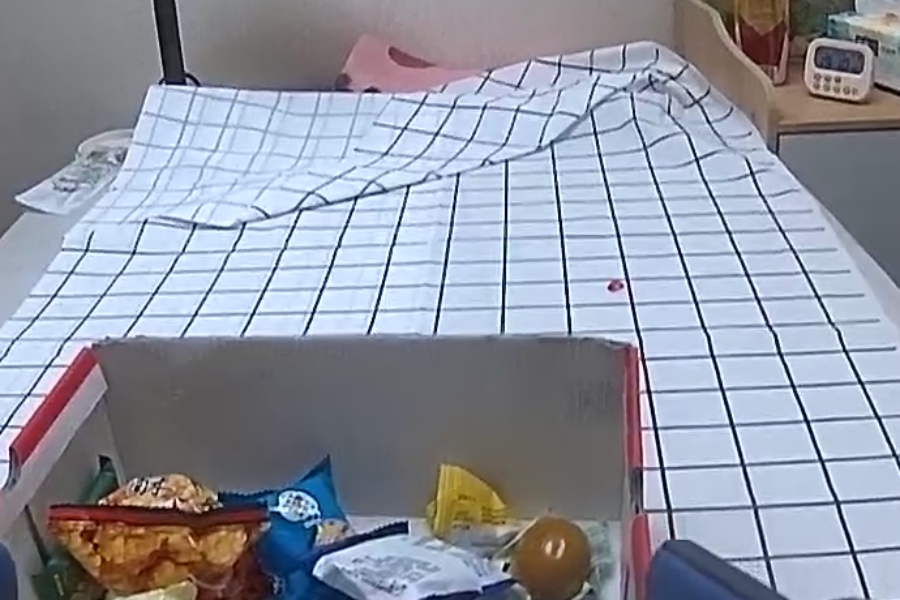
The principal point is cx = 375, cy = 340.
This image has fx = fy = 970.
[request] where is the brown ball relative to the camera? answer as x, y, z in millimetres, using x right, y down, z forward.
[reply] [100, 107, 434]
